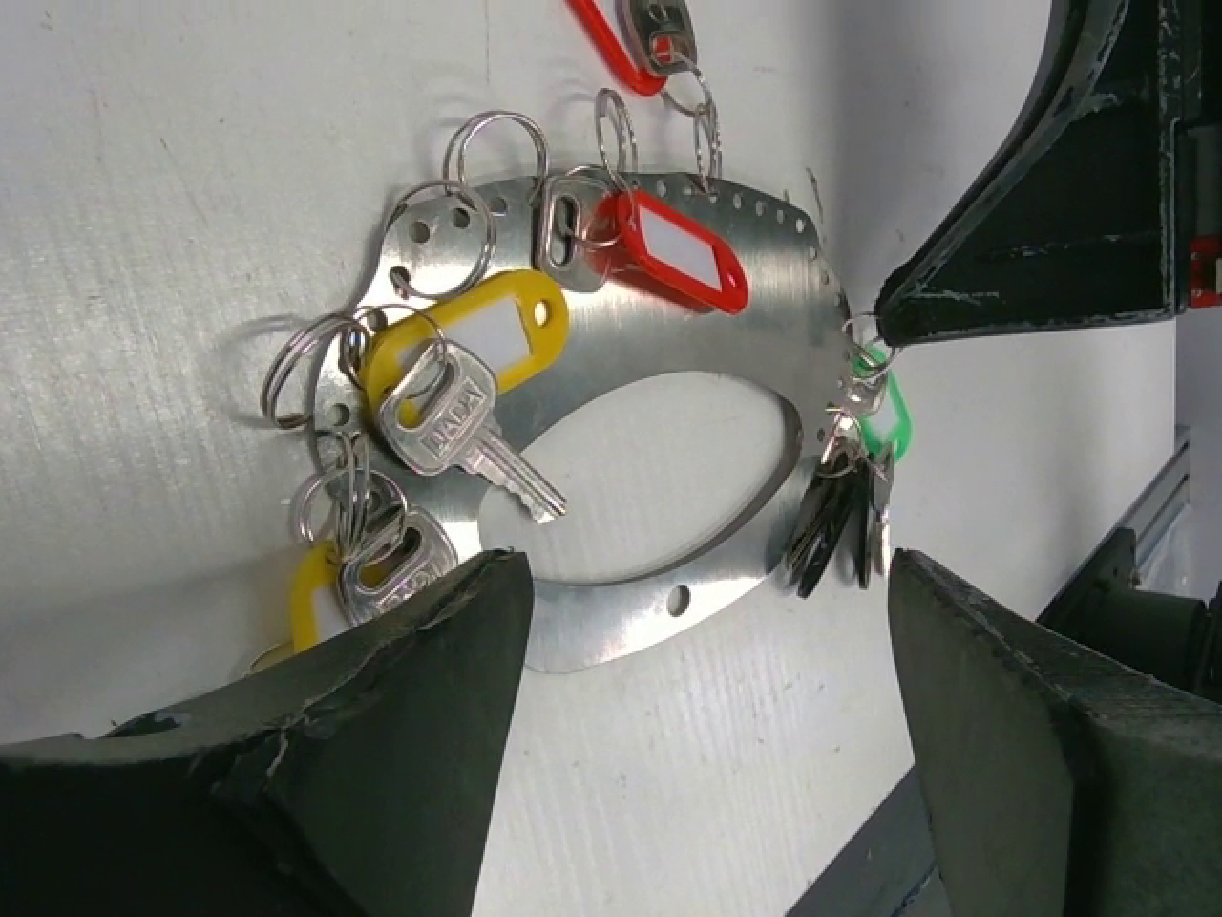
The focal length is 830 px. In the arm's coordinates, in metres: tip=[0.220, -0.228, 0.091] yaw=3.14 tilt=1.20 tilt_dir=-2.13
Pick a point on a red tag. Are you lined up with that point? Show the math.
Red tag: pixel (671, 249)
Going straight down, the gripper lands at: (501, 555)
Gap right in the picture ≈ 0.035 m
Gap up in the picture ≈ 0.073 m
Picture right, in the arm's axes = (cos(yaw), sin(yaw)) = (cos(3.14), sin(3.14)) = (-1.000, 0.002)
Picture up, in the arm's axes = (-sin(yaw), cos(yaw)) = (-0.002, -1.000)
Move = gap right × picture right + gap up × picture up = 0.035 × (-1.000, 0.002) + 0.073 × (-0.002, -1.000) = (-0.035, -0.073) m
New position = tip + move = (0.220, -0.228) + (-0.035, -0.073) = (0.185, -0.301) m
Distance to move = √((-0.035)² + (-0.073)²) = 0.081 m
Lined up (within 0.02 m)? 0.081 ≥ 0.02, so no
